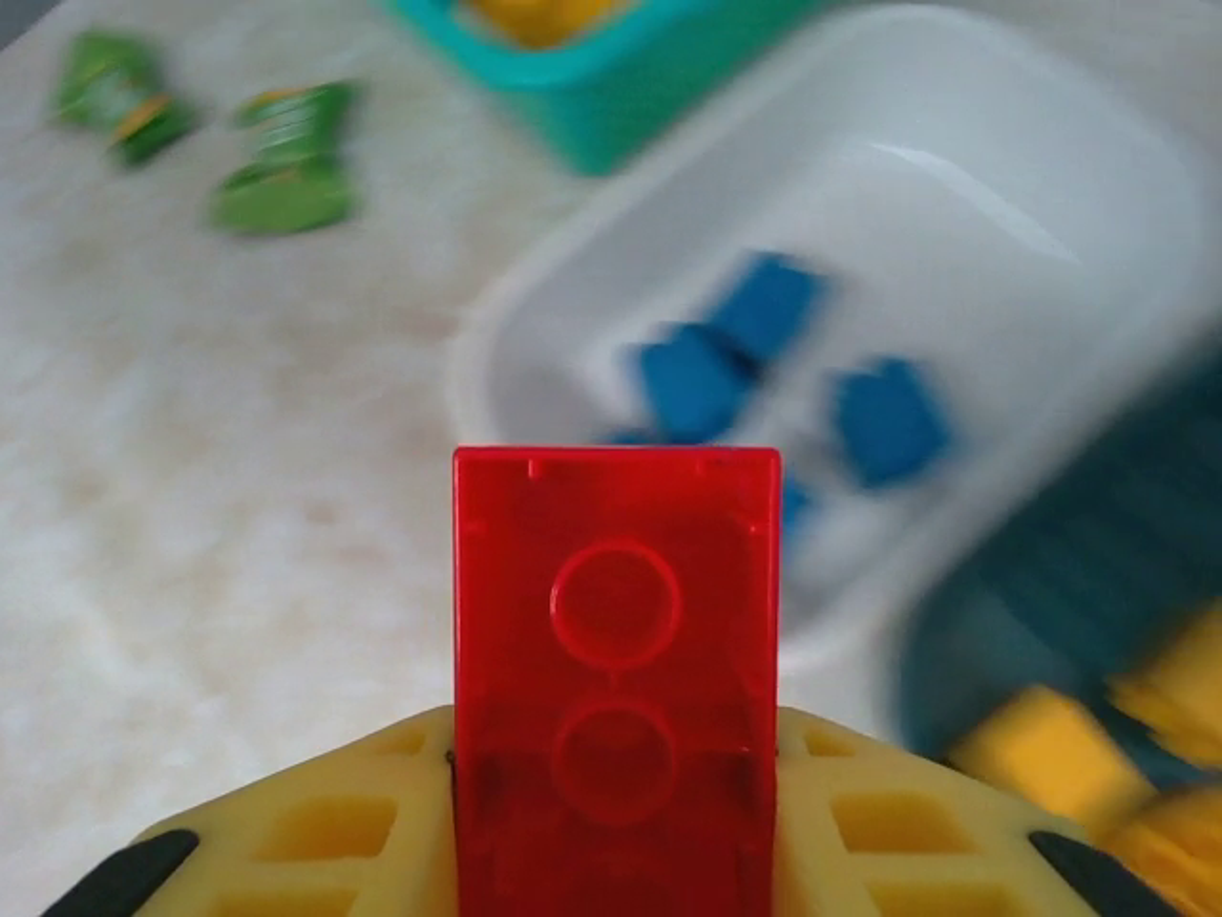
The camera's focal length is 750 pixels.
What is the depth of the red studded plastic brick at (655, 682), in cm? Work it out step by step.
Physical size ≈ 2.8 cm
Endpoints: (457, 682), (776, 682)
Size in the image = 776 − 457 = 319 px
Distance = focal length × physical size / size in the image = 750 × 2.8 / 319 = 6.6 cm
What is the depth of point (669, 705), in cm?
6.7
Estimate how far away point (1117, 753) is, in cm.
25.3
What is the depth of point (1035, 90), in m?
0.276
